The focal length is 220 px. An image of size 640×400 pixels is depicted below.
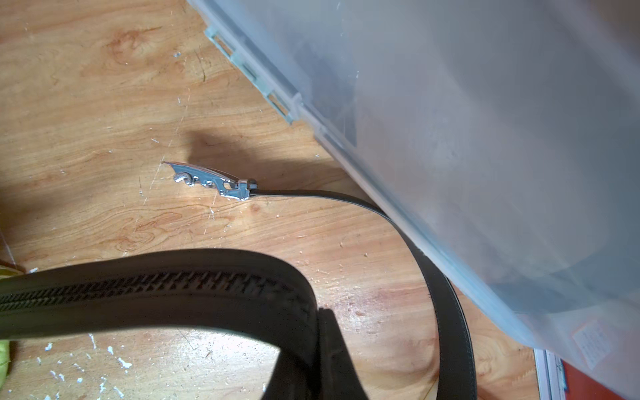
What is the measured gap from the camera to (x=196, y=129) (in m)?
0.235

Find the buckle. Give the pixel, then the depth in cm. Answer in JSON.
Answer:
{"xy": [210, 182], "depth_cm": 21.7}

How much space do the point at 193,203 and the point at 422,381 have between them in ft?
1.006

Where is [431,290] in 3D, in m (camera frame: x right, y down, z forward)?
(0.124, 0.092, 0.236)

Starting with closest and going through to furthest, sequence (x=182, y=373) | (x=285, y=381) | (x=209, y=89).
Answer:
(x=285, y=381)
(x=209, y=89)
(x=182, y=373)

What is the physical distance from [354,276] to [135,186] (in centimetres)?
25.3

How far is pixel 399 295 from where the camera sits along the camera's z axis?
239 mm

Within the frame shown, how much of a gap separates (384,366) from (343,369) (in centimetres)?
22.9

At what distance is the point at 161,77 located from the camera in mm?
233

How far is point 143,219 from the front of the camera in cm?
24.4

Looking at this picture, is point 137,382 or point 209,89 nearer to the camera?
point 209,89

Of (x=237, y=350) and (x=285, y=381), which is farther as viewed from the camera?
(x=237, y=350)

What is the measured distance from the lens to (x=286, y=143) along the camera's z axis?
0.762 feet

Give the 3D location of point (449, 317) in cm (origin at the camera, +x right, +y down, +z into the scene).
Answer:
(14.2, 11.7, 23.3)

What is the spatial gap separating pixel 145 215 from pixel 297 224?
166 mm

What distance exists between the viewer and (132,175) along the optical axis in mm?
241

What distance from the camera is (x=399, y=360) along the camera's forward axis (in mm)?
243

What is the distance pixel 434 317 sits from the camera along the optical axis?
239 millimetres
